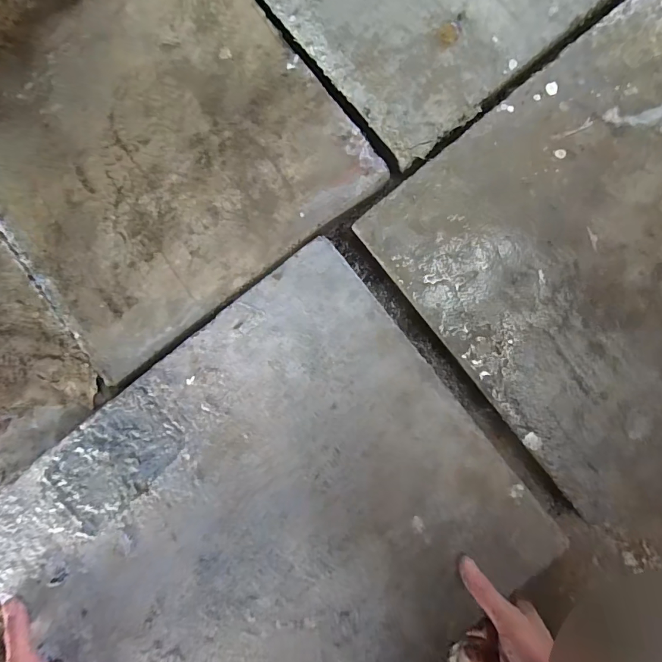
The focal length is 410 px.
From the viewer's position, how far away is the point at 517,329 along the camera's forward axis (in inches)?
16.09

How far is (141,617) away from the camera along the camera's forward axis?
0.419 m

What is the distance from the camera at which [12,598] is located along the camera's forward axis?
42.6 cm

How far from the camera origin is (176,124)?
1.455 ft

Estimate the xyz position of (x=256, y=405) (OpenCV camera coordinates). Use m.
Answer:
(-0.076, 0.075, 0.425)

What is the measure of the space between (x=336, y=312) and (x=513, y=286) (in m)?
0.183

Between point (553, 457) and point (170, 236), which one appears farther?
point (170, 236)

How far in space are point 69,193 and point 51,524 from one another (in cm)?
35.1

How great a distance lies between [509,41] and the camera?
0.403 m

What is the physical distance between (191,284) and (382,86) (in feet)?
0.980

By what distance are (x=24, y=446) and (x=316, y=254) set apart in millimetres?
384

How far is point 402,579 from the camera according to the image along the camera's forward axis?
0.402m

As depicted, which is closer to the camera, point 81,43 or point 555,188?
point 555,188

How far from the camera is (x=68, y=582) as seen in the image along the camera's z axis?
42.5 centimetres

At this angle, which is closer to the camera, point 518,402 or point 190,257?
point 518,402

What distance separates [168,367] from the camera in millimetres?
433

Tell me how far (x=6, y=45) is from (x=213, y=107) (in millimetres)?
260

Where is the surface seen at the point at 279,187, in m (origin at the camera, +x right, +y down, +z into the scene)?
(-0.056, -0.160, 0.437)

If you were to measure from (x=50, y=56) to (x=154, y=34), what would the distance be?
0.409 feet

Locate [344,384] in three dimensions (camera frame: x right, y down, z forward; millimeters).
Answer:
(15, 53, 421)

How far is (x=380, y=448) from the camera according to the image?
41.1 cm
